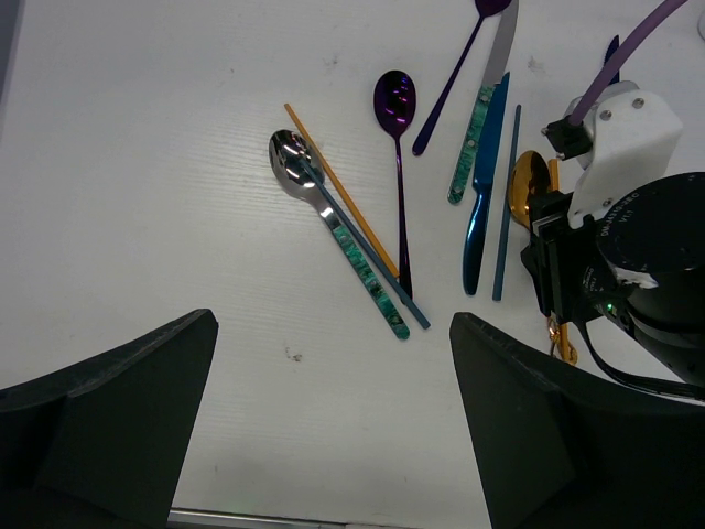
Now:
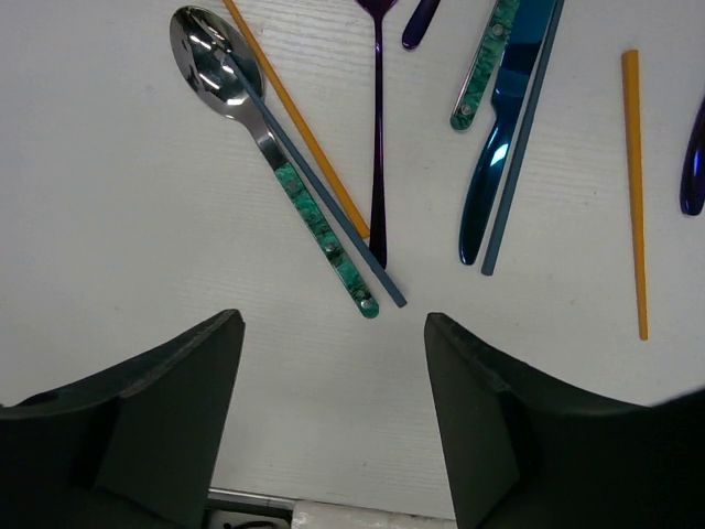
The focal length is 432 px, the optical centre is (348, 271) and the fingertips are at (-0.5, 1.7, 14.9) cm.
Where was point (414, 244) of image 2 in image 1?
[431, 282]
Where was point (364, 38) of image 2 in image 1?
[388, 149]
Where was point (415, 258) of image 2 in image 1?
[433, 292]
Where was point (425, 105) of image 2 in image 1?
[430, 189]
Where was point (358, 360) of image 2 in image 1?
[396, 376]
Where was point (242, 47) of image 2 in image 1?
[313, 154]
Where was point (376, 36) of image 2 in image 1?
[396, 148]
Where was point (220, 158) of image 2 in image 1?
[293, 224]
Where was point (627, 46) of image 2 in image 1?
[550, 156]
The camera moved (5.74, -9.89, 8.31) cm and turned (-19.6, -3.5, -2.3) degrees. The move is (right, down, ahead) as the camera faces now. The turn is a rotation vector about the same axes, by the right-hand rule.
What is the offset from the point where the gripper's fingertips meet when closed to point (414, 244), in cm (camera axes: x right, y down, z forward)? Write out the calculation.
Match in image 1: (431, 282)
Lens distortion: small
Corrected for the turn = (431, 282) rotated by (19.6, 3.5, 2.3) degrees = (467, 133)
Parallax in y = 133 - 244 = -111 px
Pixels from centre = 133 - 271 = -138 px
Depth = (focal length × move down - pixels from centre × move ahead) / parallax = (432 × (-9.89) - (-138) × 8.31) / (-111) = (-4272.48 - (-1146.78)) / (-111) = -3125.7 / (-111) = 28.2 cm
Right of the camera = (x - centre x) × depth / focal length = (414 - 348) × 28.2 / 432 = 4.3 cm
Down from the camera = (y - centre y) × depth / focal length = (244 - 271) × 28.2 / 432 = -1.8 cm
From the fingertips = (right, down, depth) - fingertips = (4.3, -1.8, 28.2) - (-0.5, 1.7, 14.9) = (4.8, -3.5, 13.3) cm
If I closed now, would that point be between the fingertips? no
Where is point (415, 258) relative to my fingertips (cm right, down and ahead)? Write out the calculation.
Match in image 1: (433, 292)
Lens distortion: small
Corrected for the turn = (433, 292) rotated by (19.6, 3.5, 2.3) degrees = (467, 144)
Parallax in y = 144 - 258 = -114 px
Pixels from centre = 144 - 271 = -127 px
Depth = (focal length × move down - pixels from centre × move ahead) / parallax = (432 × (-9.89) - (-127) × 8.31) / (-114) = (-4272.48 - (-1055.37)) / (-114) = -3217.11 / (-114) = 28.2 cm
Right of the camera = (x - centre x) × depth / focal length = (415 - 348) × 28.2 / 432 = 4.4 cm
Down from the camera = (y - centre y) × depth / focal length = (258 - 271) × 28.2 / 432 = -0.8 cm
From the fingertips = (right, down, depth) - fingertips = (4.4, -0.8, 28.2) - (-0.5, 1.7, 14.9) = (4.9, -2.5, 13.3) cm
If I closed now, would that point be between the fingertips? no
